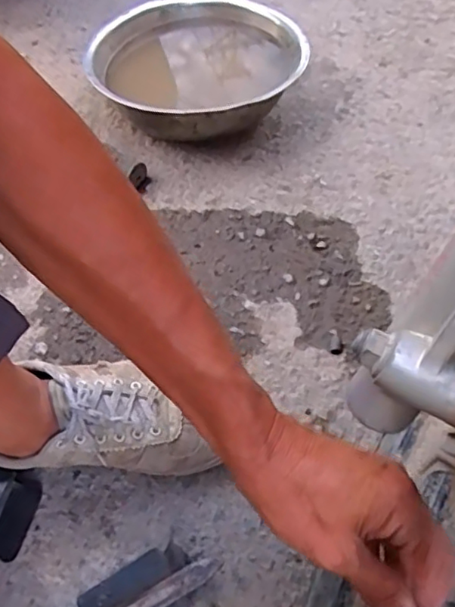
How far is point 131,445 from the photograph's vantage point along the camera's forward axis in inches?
19.22

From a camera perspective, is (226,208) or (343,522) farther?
(226,208)

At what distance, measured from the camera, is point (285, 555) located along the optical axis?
492mm

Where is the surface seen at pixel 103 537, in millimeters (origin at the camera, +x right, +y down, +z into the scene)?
(-107, 201, 498)

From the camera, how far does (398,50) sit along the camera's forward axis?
88.6 centimetres

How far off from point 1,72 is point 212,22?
2.144 ft

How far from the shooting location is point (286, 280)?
647 mm

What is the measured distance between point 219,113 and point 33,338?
1.077ft

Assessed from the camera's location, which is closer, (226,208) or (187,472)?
(187,472)

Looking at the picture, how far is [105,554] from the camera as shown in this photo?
49.1 cm

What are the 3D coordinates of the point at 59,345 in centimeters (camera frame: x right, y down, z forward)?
(-17.7, 4.4, 59.8)

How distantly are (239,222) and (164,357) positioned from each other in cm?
39.3

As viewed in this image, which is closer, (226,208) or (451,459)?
(451,459)

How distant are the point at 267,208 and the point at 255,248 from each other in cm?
5.9

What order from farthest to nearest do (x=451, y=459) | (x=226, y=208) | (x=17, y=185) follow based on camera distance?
(x=226, y=208) → (x=451, y=459) → (x=17, y=185)

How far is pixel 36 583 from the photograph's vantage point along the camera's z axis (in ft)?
1.57

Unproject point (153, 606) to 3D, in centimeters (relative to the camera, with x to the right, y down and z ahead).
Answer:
(-5.8, 23.2, 44.6)

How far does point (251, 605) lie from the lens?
47.1cm

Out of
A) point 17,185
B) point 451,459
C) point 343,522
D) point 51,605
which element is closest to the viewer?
point 17,185

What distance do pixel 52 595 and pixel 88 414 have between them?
15.3cm

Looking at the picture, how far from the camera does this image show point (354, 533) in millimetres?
322

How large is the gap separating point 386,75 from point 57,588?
76.5 cm

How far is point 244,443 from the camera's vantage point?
1.063 feet
